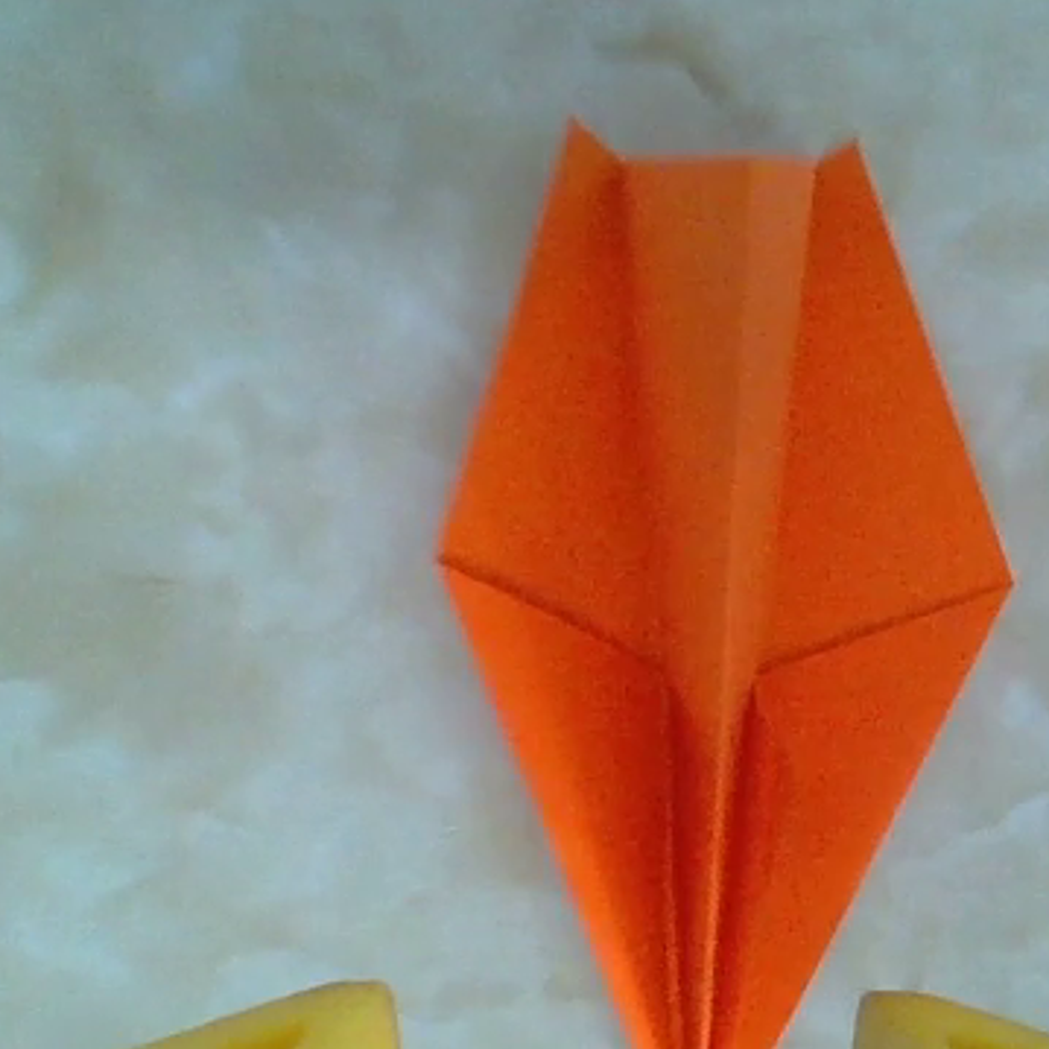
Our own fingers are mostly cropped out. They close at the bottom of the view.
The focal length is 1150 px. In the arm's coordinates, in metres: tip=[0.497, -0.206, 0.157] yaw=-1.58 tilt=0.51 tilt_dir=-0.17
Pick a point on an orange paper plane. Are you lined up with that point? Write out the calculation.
Orange paper plane: at (726, 565)
Spot straight below the gripper: (568, 839)
Offset right in the image: about 0.029 m
Offset up in the image: about 0.052 m
Image right, in the arm's axes = (cos(yaw), sin(yaw)) = (cos(-1.58), sin(-1.58)) = (-0.009, -1.000)
Image up, in the arm's axes = (-sin(yaw), cos(yaw)) = (1.000, -0.009)
Move = offset right * image right + offset up * image up = 0.029 * (-0.009, -1.000) + 0.052 * (1.000, -0.009) = (0.052, -0.029) m
Goal = tip + move = (0.497, -0.206) + (0.052, -0.029) = (0.549, -0.235) m
Length of the move = sqrt(0.052^2 + (-0.029)^2) = 0.060 m
Lined up (within 0.02 m)? 0.060 >= 0.02, so no
